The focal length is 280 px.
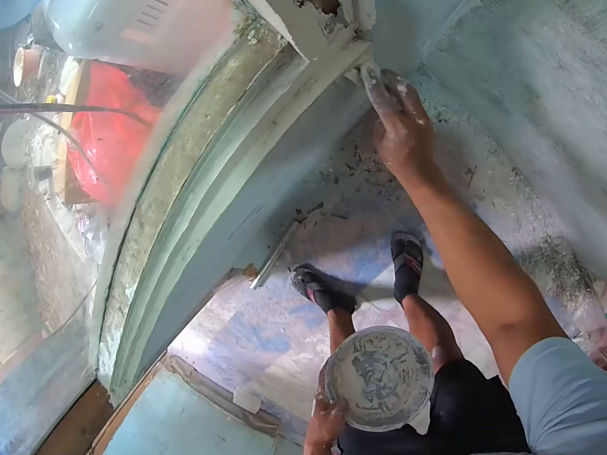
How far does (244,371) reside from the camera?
131.6 cm

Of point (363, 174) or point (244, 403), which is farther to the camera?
point (244, 403)

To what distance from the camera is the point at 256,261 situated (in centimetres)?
112.1

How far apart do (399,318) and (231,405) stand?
1036mm

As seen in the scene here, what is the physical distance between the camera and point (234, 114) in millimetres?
253

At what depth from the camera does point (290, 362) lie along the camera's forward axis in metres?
1.24

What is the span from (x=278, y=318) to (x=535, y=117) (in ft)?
3.79

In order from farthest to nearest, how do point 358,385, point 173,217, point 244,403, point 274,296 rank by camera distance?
point 244,403 → point 274,296 → point 358,385 → point 173,217

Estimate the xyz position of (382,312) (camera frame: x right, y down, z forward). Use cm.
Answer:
(30.1, 33.9, 105.5)

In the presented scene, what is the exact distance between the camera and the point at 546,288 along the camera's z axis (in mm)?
847

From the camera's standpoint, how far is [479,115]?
725mm

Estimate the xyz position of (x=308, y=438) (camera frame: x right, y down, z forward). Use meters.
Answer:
(-0.013, 0.343, 0.370)

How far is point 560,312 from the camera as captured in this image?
0.86m

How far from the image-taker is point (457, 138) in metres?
0.81

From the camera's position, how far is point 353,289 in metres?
1.04

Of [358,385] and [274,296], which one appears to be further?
[274,296]

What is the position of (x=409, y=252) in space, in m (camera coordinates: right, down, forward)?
(0.360, 0.087, 0.920)

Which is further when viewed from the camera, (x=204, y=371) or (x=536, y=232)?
(x=204, y=371)

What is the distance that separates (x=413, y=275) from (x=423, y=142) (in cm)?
71.1

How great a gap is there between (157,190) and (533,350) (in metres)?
0.42

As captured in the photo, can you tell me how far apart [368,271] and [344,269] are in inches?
3.55

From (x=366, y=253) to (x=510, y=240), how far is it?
561 millimetres

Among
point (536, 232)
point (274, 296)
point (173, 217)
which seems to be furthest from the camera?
point (274, 296)
